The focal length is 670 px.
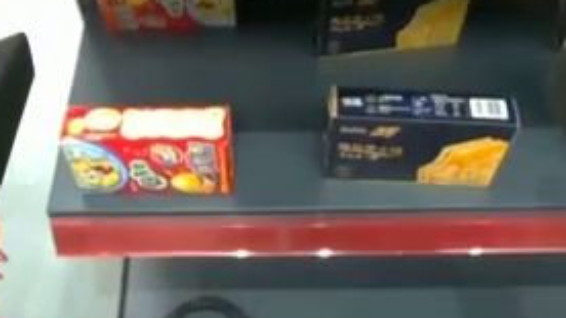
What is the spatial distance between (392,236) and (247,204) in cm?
14.8

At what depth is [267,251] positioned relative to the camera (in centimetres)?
69.1

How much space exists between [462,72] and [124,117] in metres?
0.370

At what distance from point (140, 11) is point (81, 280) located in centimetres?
50.1

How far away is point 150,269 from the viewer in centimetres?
102.9

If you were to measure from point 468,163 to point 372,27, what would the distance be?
17.9 centimetres

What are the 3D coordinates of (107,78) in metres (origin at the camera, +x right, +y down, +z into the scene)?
(-0.192, -0.088, 0.722)

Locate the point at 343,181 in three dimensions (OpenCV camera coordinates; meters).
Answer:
(0.058, 0.020, 0.676)

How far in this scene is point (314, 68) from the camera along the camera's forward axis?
0.738 metres

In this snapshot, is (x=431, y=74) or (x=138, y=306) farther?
(x=138, y=306)

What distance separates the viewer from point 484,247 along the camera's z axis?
0.707m

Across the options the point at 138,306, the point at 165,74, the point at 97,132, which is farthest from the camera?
the point at 138,306

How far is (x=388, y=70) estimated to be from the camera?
739 mm

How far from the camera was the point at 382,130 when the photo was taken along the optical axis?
23.97 inches

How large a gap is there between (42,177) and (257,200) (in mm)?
666

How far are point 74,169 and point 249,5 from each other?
0.290 m

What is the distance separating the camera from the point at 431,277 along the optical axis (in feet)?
3.401

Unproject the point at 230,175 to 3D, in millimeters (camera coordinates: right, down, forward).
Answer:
(-51, 13, 643)

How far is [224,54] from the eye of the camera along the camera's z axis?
0.743 metres

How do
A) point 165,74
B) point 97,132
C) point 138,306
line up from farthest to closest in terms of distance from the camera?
point 138,306 > point 165,74 > point 97,132

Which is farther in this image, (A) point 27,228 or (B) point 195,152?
(A) point 27,228

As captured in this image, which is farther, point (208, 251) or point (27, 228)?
point (27, 228)

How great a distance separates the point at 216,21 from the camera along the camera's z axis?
0.748 meters
